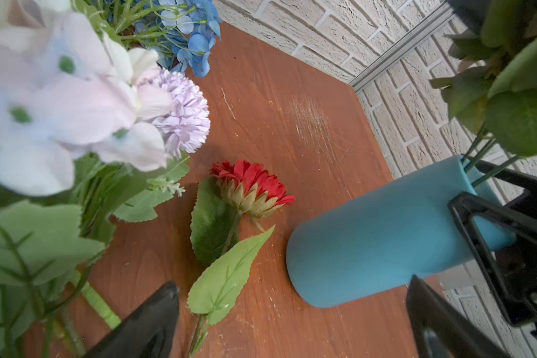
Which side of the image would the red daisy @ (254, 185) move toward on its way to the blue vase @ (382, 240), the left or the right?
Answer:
right
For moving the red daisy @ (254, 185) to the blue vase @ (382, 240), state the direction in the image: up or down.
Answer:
down
